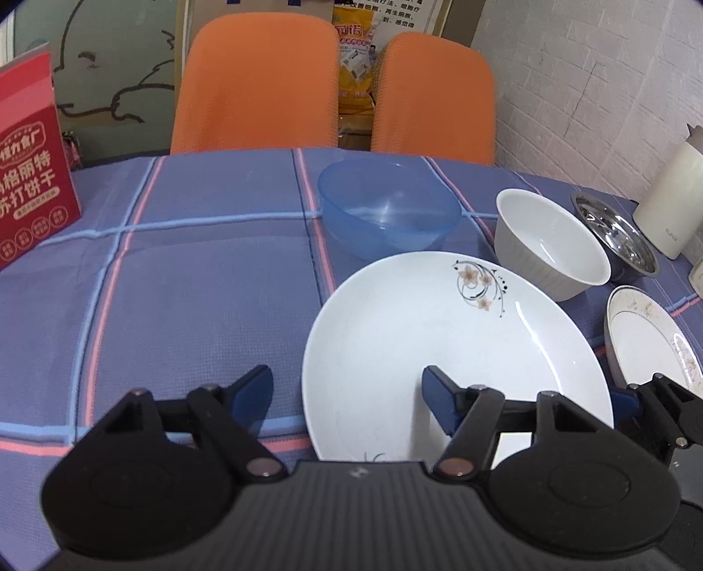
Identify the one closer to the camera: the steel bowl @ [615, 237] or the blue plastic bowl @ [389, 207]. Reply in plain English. The blue plastic bowl is the nearer one.
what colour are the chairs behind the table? the chairs are orange.
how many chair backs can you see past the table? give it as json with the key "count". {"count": 2}
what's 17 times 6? it's 102
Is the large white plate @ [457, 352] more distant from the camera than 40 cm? No
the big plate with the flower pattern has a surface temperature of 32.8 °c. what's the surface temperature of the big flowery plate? 32.8 °c
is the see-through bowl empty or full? it looks empty
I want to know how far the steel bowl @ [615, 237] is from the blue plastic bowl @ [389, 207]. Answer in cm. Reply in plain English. Just about 30.2 cm.
